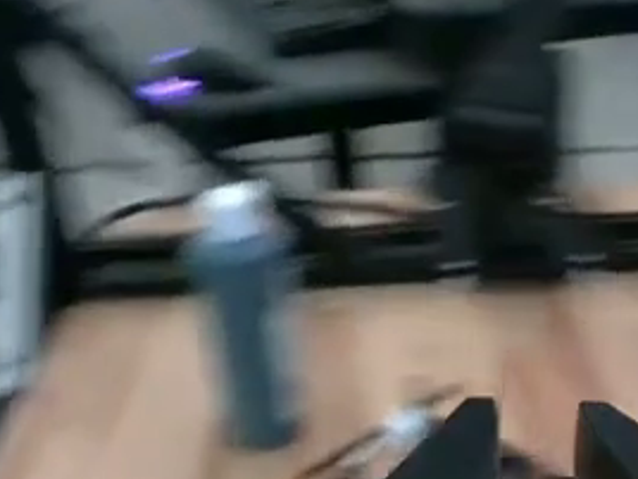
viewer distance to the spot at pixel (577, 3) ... 0.967 m
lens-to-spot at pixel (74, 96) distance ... 0.577 m
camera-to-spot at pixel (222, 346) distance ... 0.448 m
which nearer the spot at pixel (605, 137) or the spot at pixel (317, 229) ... The spot at pixel (317, 229)
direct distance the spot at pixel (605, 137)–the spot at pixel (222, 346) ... 3.068 m
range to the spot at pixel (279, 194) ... 0.612 m
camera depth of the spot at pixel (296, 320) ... 0.604 m
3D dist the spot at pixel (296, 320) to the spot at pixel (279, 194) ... 0.098 m
